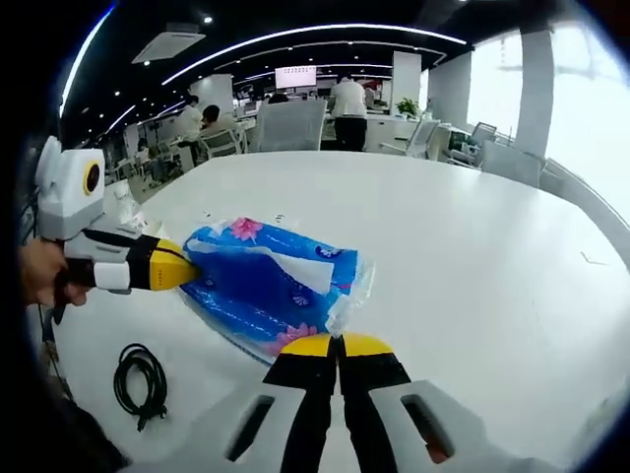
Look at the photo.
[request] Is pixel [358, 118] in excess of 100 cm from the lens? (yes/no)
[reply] yes
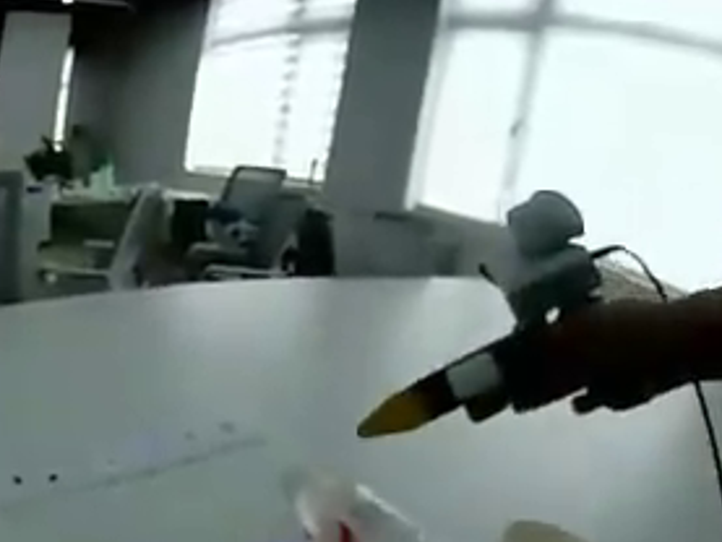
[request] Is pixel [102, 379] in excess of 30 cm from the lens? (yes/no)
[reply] yes
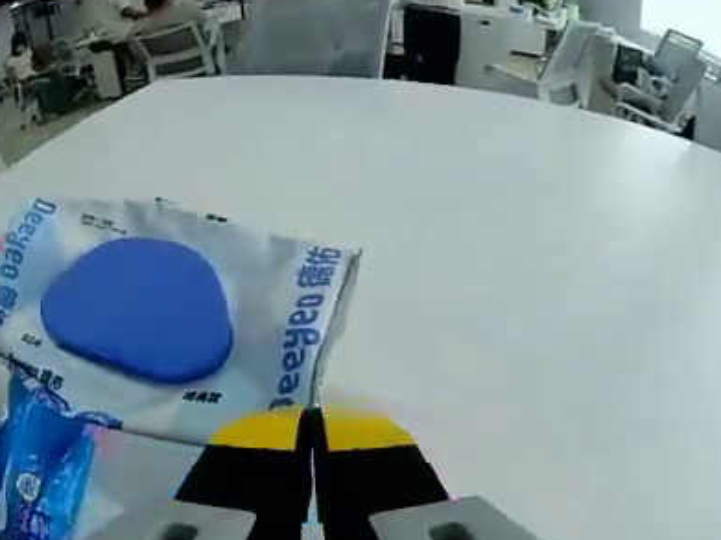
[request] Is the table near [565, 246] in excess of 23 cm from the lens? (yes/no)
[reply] yes
